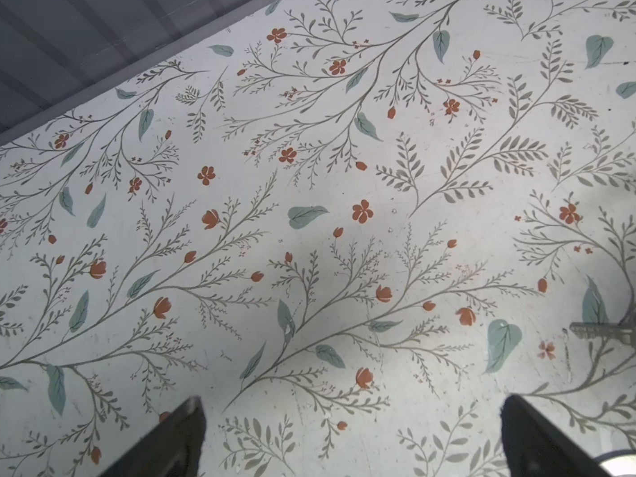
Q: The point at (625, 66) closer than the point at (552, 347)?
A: No.
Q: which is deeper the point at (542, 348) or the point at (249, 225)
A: The point at (249, 225).
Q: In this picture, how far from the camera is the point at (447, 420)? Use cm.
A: Around 17.7 cm.
